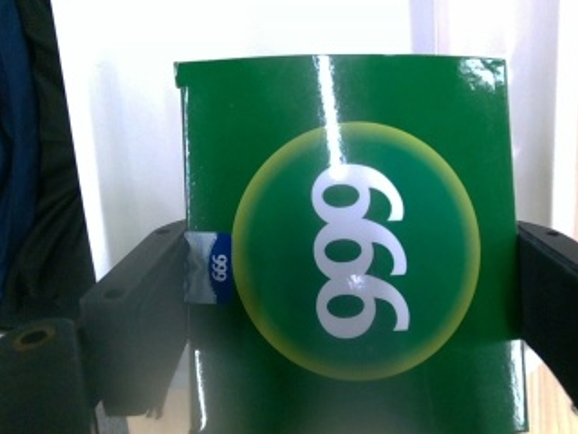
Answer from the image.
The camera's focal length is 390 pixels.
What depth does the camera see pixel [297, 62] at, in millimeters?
81 millimeters
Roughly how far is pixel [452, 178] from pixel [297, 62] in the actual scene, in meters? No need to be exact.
0.04 meters
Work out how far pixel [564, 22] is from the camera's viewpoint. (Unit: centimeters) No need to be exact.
24 centimeters
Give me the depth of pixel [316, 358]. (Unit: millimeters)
83 millimeters
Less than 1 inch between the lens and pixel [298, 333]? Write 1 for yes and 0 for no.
0
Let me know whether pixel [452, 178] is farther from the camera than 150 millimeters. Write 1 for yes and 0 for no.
0
